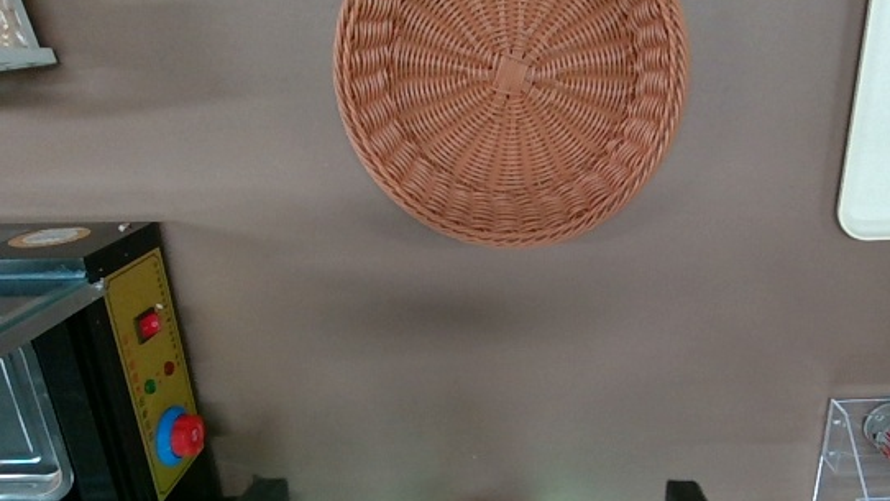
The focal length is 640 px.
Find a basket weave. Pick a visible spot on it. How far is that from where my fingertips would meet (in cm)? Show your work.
Where the fingertips would meet: at (482, 490), depth ≈ 16.3 cm
Basket weave: at (513, 35), depth ≈ 55.2 cm
Ahead = object depth − fingertip depth = 55.2 − 16.3 = 38.9 cm
Right of the fingertips ≈ -0.2 cm
Down from the fingertips ≈ -27.0 cm
Distance = √(ahead² + right² + down²) = √(38.9² + (-0.2)² + (-27.0)²) = 47.4 cm
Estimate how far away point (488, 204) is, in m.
0.594
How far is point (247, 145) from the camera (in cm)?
59.6
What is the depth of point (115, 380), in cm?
54.6
